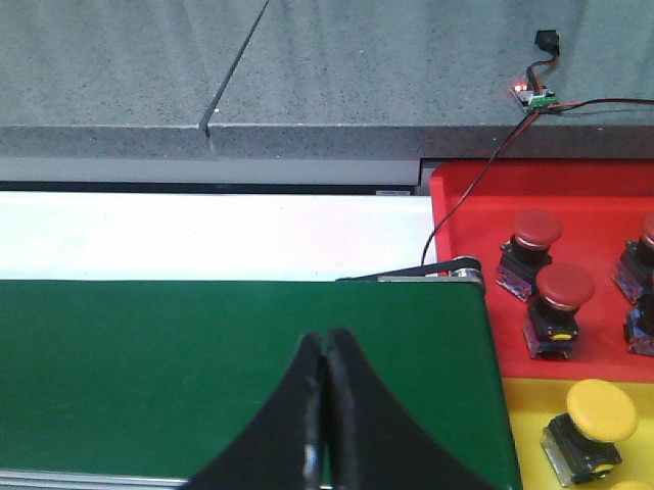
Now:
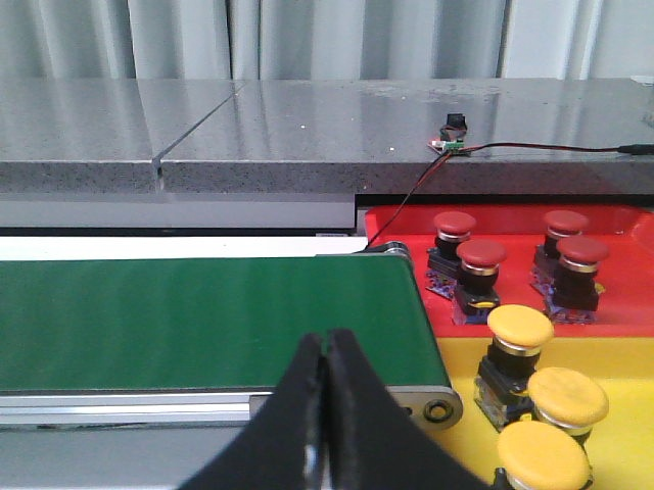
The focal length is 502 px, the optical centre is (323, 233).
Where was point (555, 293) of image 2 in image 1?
[641, 318]
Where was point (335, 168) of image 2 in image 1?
[400, 133]
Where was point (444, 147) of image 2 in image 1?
[530, 102]
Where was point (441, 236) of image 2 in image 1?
[519, 241]
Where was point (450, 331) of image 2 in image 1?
[521, 369]
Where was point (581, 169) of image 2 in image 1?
out of view
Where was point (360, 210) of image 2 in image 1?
[425, 168]
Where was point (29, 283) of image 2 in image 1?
[97, 315]
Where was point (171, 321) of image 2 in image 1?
[237, 379]
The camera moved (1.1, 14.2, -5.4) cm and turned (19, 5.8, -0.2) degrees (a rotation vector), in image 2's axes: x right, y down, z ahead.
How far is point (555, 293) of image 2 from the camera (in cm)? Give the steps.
Match in image 1: (641, 318)
Lens distortion: small
With the camera's turn undone = (641, 318) rotated by (-19, -5.8, 0.2) degrees = (605, 497)
Parallax in y = 497 - 293 = 204 px
Pixels from centre = 497 - 233 = 264 px
Depth = (focal length · move down - pixels from centre · move ahead) / parallax = (502 · 14.2 - 264 · (-5.4)) / 204 = (7128.4 - (-1425.6)) / 204 = 8554 / 204 = 41.9 cm
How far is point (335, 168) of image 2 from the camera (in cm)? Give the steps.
Match in image 1: (400, 133)
Lens distortion: small
With the camera's turn undone = (400, 133) rotated by (-19, -5.8, 0.2) degrees = (348, 302)
Parallax in y = 302 - 168 = 134 px
Pixels from centre = 302 - 233 = 69 px
Depth = (focal length · move down - pixels from centre · move ahead) / parallax = (502 · 14.2 - 69 · (-5.4)) / 134 = (7128.4 - (-372.6)) / 134 = 7501 / 134 = 56.0 cm
